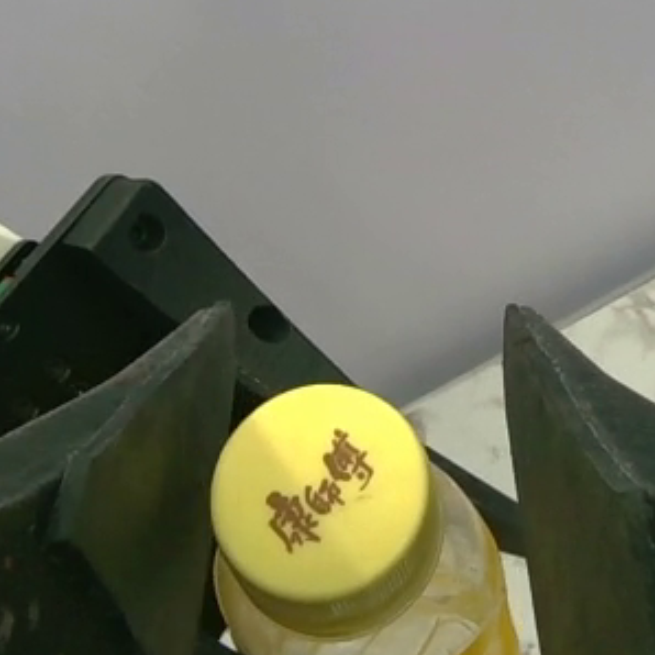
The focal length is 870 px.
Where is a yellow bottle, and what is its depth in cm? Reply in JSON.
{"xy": [359, 570], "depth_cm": 10.5}
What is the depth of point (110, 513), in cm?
8.7
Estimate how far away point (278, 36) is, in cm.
61.8
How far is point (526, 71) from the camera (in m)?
0.729
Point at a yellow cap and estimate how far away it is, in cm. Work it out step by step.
Location: (324, 506)
Edges: (294, 389), (355, 632)
Size in the image = sqrt((355 - 294)^2 + (632 - 389)^2) = 251 px
Actual size: about 3.2 cm
Depth = focal length * actual size / size in the image = 870 * 3.2 / 251 = 11.1 cm
